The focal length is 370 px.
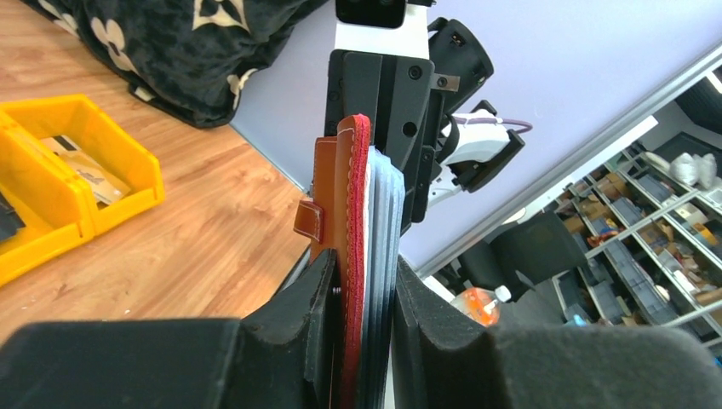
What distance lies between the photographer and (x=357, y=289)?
11.2cm

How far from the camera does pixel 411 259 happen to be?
100.2 centimetres

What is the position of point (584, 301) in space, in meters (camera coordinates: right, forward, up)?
(2.683, 4.506, -1.148)

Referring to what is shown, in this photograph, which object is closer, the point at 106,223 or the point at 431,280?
the point at 106,223

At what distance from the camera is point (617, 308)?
416.0cm

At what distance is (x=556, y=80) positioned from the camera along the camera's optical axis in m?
0.740

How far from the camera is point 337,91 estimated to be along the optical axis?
21.7cm

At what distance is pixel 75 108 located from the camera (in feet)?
1.694

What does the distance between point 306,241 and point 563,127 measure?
59.7 cm

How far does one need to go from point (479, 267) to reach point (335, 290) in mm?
2515

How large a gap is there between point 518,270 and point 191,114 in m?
2.152

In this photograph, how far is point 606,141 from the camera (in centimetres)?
75.8

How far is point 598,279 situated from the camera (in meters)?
4.581

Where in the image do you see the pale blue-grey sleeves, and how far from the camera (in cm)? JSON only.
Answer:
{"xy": [386, 221], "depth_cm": 11.9}

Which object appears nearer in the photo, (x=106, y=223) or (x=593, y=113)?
(x=106, y=223)

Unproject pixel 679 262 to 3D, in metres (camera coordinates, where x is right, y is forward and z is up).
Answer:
(3.466, 4.039, -0.597)

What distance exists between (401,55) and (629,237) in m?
5.541

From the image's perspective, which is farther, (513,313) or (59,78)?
(513,313)
